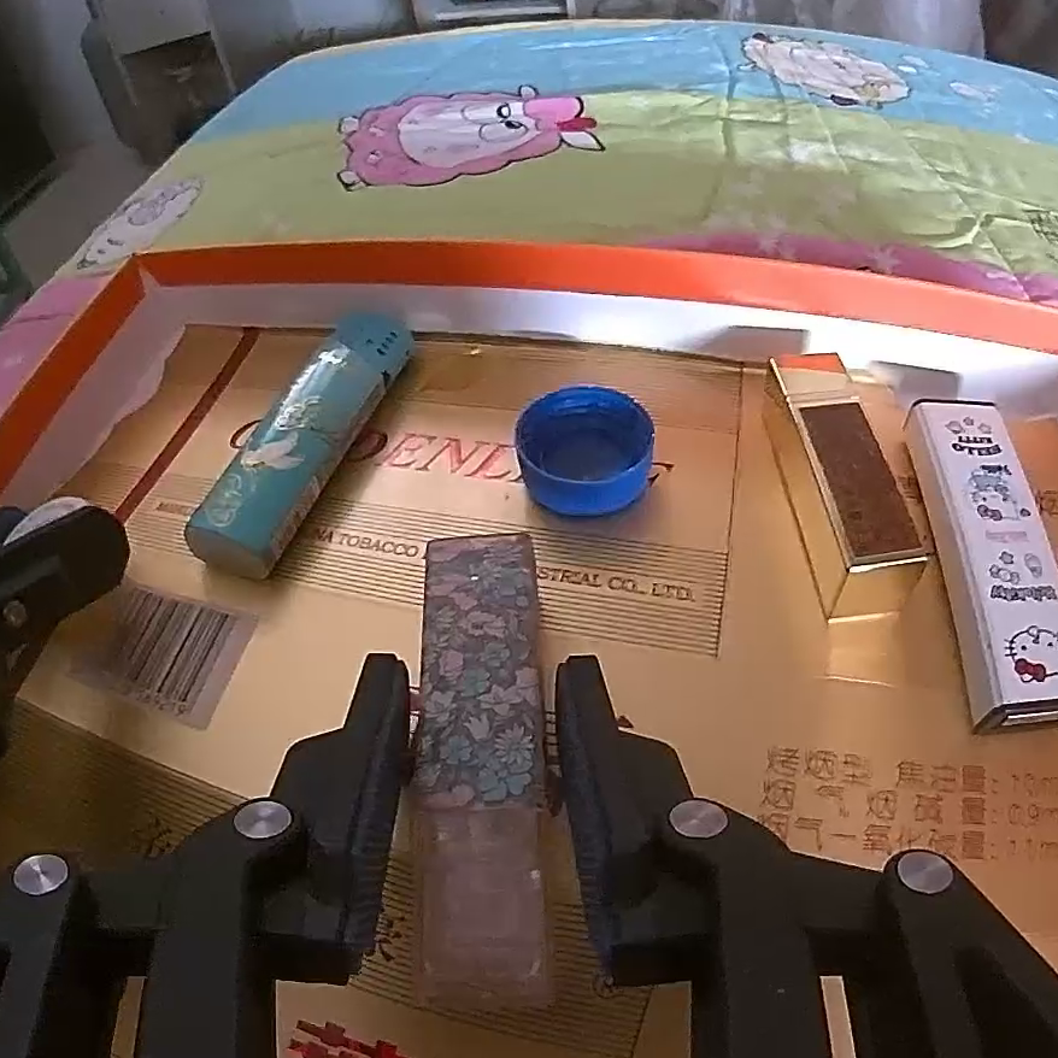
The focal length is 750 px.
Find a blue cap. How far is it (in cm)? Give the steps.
Location: (583, 450)
Opposite edges: (515, 452), (653, 452)
Apparent size = 653 - 515 = 138 px
Actual size ≈ 3.0 cm
Distance = focal length × actual size / apparent size = 750 × 3.0 / 138 = 16.3 cm
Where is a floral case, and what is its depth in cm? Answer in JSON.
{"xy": [478, 685], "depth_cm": 11.3}
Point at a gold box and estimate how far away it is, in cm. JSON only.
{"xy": [846, 492], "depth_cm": 13.2}
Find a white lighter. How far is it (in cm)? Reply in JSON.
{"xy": [999, 564], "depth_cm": 12.2}
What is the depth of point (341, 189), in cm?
28.5
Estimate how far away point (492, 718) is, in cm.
11.0
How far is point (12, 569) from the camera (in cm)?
12.1
